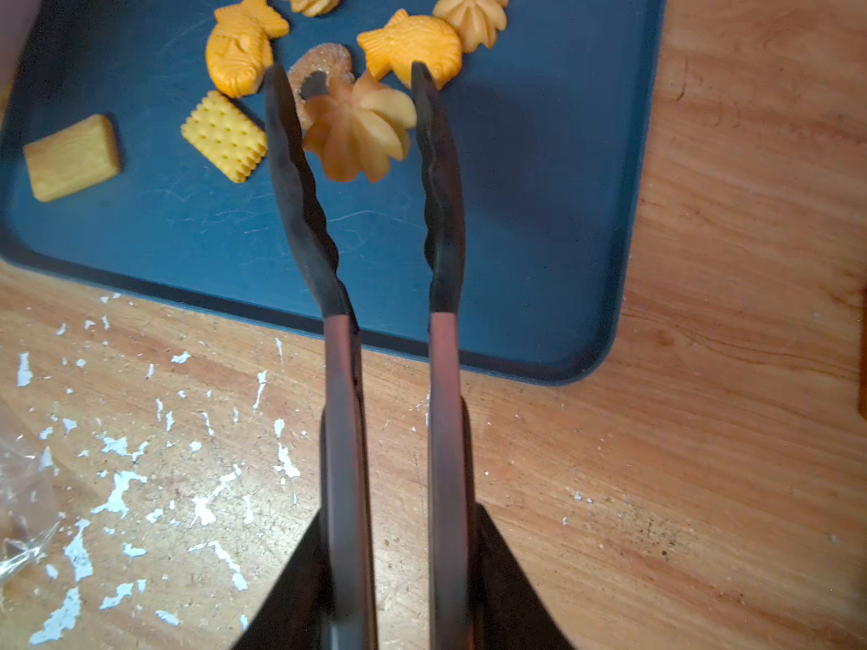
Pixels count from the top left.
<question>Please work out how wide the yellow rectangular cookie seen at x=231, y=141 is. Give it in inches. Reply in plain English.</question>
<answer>The yellow rectangular cookie seen at x=231, y=141 measures 1.3 inches across.</answer>
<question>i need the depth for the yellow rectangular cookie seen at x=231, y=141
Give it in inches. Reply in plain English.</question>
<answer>The distance between the lens and the yellow rectangular cookie seen at x=231, y=141 is 8.5 inches.</answer>
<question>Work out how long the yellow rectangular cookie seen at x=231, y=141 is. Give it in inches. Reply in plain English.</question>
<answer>The longest visible dimension of the yellow rectangular cookie seen at x=231, y=141 is 1.9 inches.</answer>
